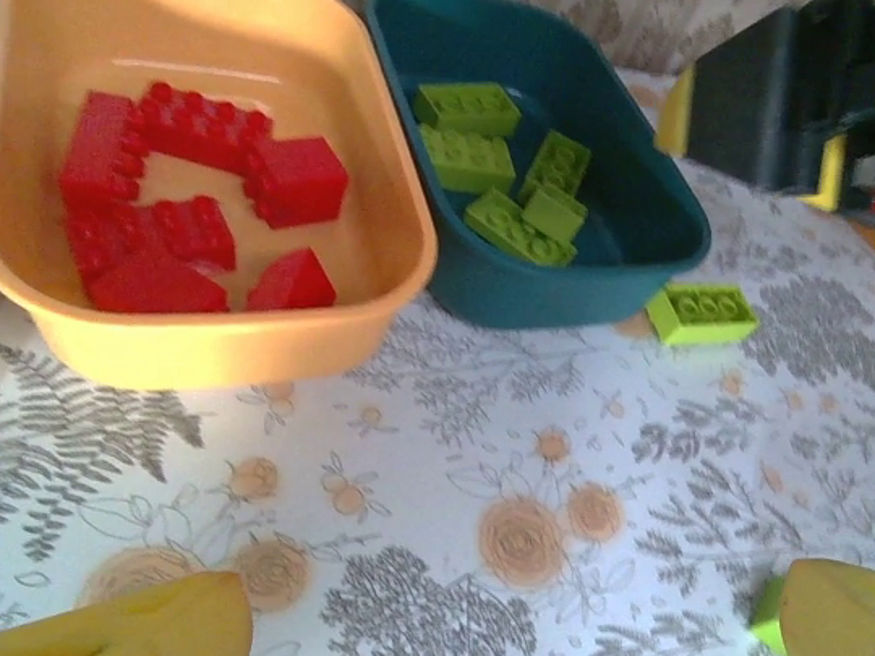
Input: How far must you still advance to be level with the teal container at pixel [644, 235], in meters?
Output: 0.317 meters
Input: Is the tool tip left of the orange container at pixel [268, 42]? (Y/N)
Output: N
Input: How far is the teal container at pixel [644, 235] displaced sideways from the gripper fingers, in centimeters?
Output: Right 8.4 centimeters
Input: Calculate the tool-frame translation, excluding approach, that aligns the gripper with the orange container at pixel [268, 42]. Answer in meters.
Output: Left 0.141 meters, then up 0.083 meters
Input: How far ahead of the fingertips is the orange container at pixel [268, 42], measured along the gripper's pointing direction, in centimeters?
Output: 34.5 centimeters
